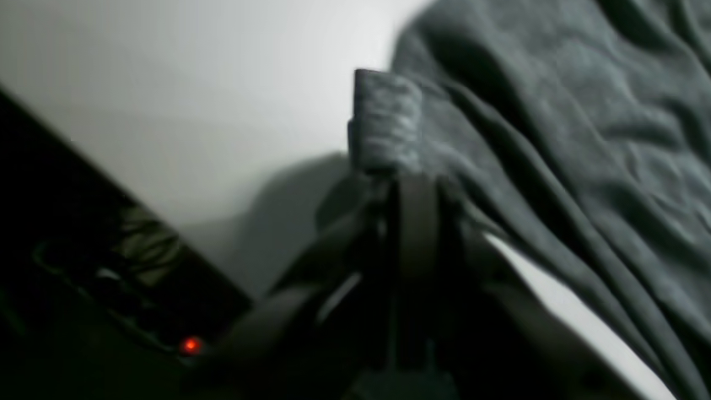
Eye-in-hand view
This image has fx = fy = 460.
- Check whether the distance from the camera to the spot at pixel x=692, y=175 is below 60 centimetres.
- Yes.
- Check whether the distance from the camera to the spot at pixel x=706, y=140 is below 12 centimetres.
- No.
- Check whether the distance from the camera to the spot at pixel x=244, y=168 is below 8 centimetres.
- No.
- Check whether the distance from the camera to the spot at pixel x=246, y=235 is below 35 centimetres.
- Yes.
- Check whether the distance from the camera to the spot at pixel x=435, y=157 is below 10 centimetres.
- No.
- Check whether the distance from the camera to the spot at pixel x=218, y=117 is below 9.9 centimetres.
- No.
